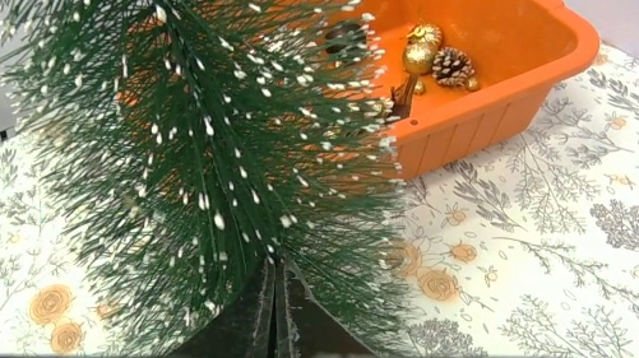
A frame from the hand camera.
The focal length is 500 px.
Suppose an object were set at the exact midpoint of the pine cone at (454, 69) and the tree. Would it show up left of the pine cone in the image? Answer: yes
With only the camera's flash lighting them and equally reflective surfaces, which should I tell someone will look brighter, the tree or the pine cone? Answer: the tree
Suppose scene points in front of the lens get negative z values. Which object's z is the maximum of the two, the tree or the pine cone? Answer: the tree
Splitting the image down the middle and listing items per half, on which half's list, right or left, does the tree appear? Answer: left
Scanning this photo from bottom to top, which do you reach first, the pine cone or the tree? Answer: the tree
